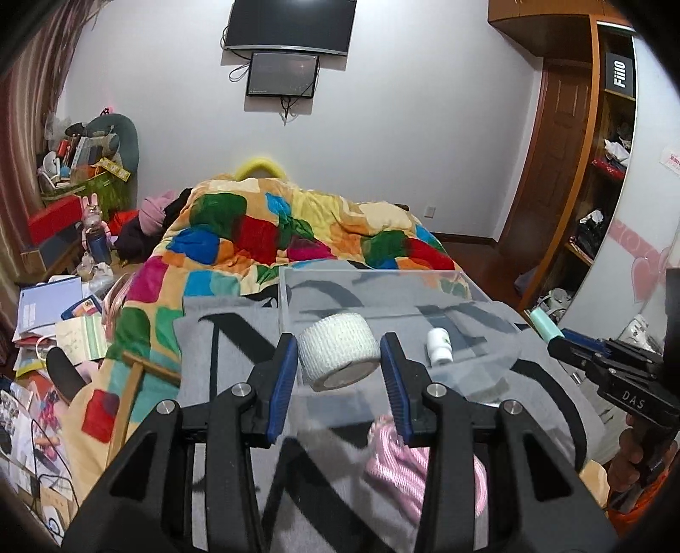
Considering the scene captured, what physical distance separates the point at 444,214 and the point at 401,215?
1.354 meters

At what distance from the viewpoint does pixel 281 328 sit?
0.715 feet

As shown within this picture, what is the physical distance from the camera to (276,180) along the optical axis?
86.5cm

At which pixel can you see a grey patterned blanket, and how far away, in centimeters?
(221, 340), 27.1 centimeters

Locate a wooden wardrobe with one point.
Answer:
(592, 173)

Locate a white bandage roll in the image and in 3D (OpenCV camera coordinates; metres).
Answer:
(338, 350), at (-0.001, 0.032, 0.107)

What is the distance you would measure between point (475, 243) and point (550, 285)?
1118 millimetres

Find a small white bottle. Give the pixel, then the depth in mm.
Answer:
(438,347), 277 mm

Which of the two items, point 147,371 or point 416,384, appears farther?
point 147,371

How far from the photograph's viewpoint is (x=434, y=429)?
62 mm

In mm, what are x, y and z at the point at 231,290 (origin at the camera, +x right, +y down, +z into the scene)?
(-236, 34, 535)

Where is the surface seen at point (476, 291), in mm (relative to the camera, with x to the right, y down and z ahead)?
(182, 21, 317)

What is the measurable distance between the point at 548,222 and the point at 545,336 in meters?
2.154

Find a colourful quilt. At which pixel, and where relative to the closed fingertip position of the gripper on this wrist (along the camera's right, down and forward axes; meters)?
[264, 229], offset (-0.210, -0.160, 0.563)

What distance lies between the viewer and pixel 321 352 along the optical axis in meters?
0.108

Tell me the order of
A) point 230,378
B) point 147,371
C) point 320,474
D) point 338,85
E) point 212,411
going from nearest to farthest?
point 212,411 → point 320,474 → point 230,378 → point 147,371 → point 338,85

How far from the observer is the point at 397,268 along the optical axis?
69.0 cm

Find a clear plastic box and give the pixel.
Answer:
(297,289)

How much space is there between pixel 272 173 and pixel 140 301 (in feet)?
4.375

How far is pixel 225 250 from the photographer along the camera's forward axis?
614 millimetres

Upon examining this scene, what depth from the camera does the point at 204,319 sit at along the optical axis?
0.298 meters

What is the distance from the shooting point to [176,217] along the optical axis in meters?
0.706

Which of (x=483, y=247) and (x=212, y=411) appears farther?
(x=483, y=247)
